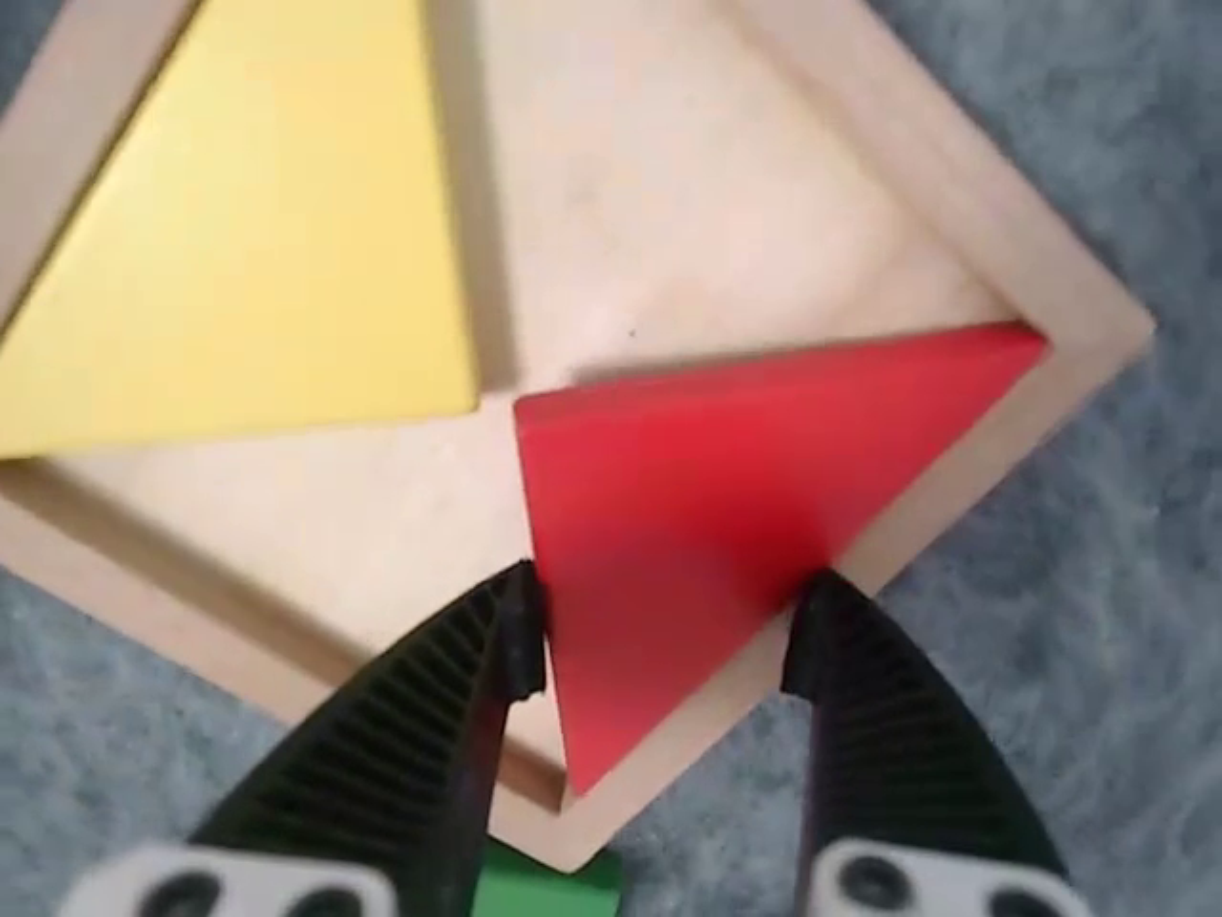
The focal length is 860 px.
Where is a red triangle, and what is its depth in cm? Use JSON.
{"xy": [690, 495], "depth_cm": 11.2}
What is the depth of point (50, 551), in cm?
11.5
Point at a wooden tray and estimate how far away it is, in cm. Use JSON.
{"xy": [694, 180], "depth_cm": 10.2}
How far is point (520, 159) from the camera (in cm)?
10.1
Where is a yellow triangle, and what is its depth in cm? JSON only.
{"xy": [252, 272], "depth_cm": 10.1}
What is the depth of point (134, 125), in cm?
9.4
